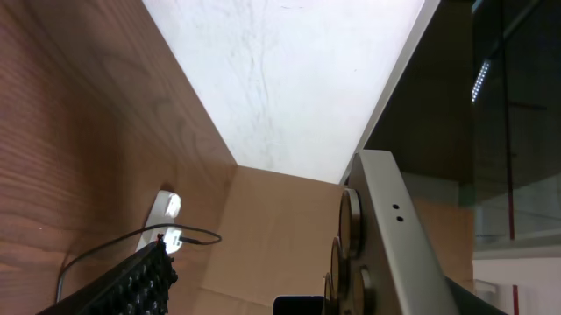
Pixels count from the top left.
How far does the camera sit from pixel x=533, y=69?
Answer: 2.94 metres.
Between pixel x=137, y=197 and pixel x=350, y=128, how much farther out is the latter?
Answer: 0.12 metres.
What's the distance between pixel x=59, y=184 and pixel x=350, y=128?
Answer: 0.48 metres.
